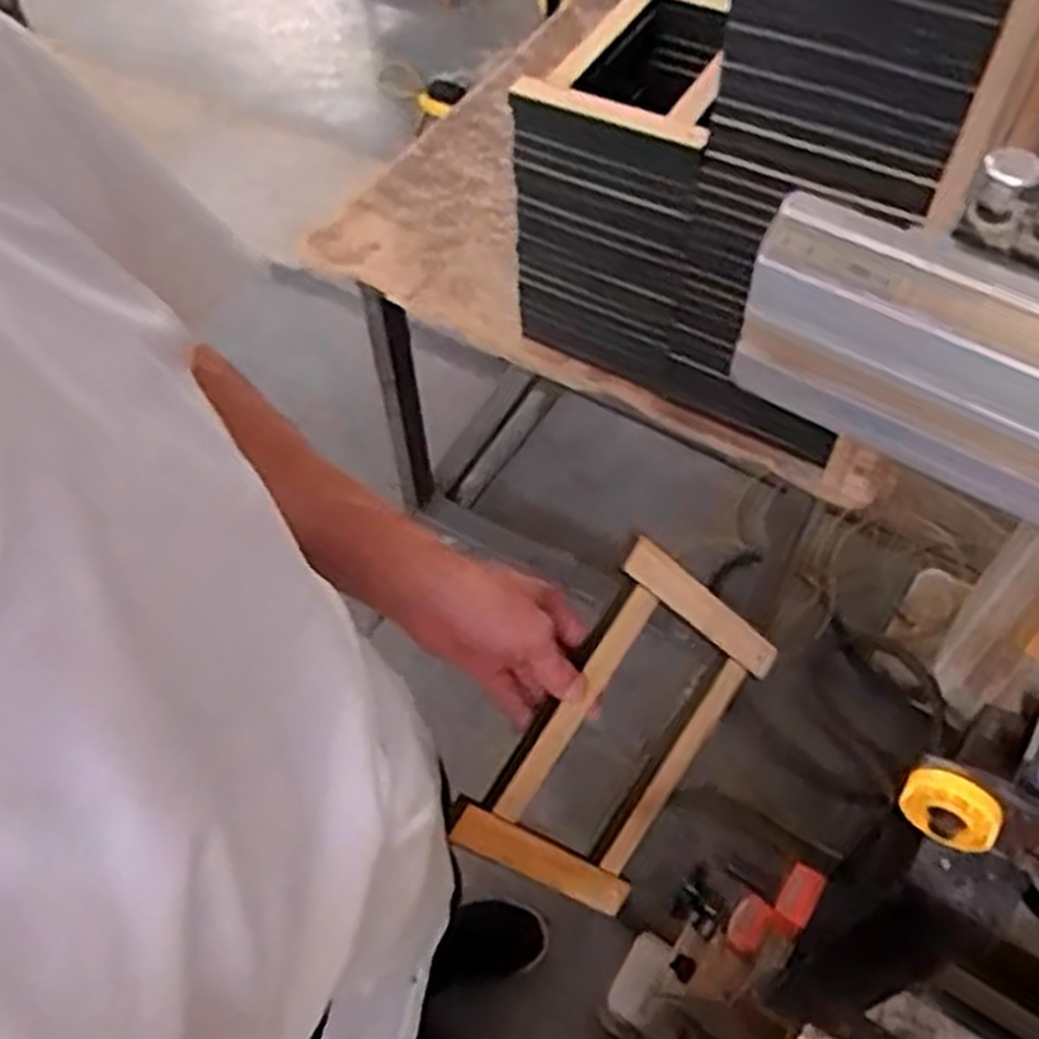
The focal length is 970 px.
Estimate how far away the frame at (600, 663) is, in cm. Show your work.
Endpoints: (715, 595), (520, 876)
Real span: about 24.7 cm
Span in the image = sqrt((715 - 520)^2 + (876 - 595)^2) = 342 px
Depth = focal length * real span / span in the image = 970 * 24.7 / 342 = 70.1 cm
